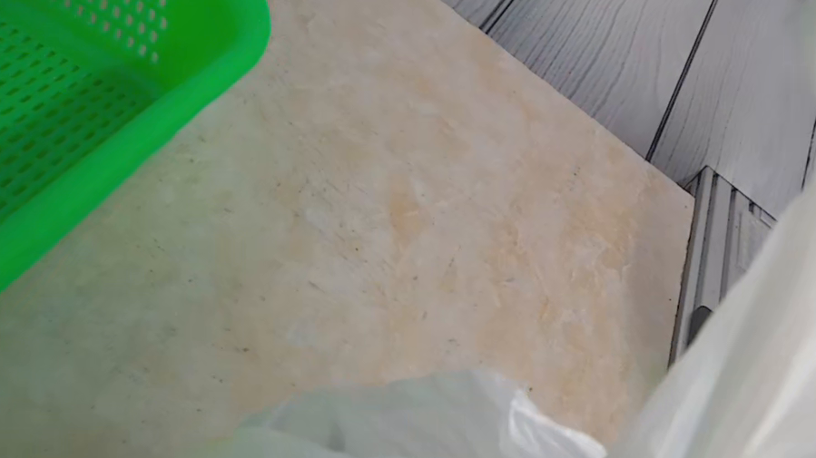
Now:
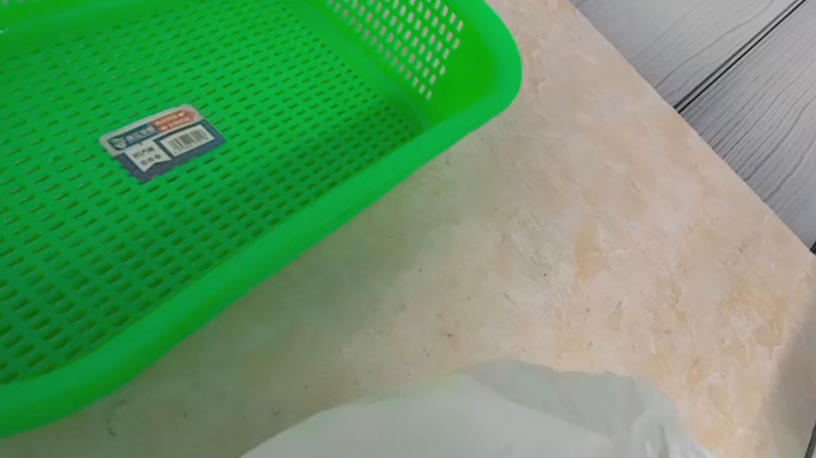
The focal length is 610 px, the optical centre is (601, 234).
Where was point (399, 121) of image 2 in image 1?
[120, 96]
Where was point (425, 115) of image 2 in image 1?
[155, 84]
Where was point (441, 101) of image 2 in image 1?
[172, 62]
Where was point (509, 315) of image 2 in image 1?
[319, 304]
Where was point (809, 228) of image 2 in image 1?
[641, 135]
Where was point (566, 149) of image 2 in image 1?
[359, 95]
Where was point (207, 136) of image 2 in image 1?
out of view
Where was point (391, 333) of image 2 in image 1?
[163, 365]
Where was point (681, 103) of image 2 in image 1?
[487, 22]
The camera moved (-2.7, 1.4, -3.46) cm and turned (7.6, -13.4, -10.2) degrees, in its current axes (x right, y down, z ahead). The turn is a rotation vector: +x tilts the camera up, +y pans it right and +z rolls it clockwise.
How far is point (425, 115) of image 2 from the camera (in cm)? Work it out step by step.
Same point in image 1: (155, 84)
Lens distortion: small
With the camera's turn undone = (155, 84) rotated by (-7.6, 13.4, 10.2) degrees = (374, 127)
Disparity in x = 374 - 425 = -51 px
Pixels from centre = 374 - 601 = -227 px
Depth = (focal length × move right - pixels from centre × move ahead) / disparity = (610 × (-2.7) - (-227) × (-3.46)) / (-51) = (-1647 - 785.42) / (-51) = -2432.42 / (-51) = 47.7 cm
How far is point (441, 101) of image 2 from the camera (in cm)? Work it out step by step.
Same point in image 1: (172, 62)
Lens distortion: small, but non-square pixels can throw off triangulation
Depth ≈ 45.8 cm
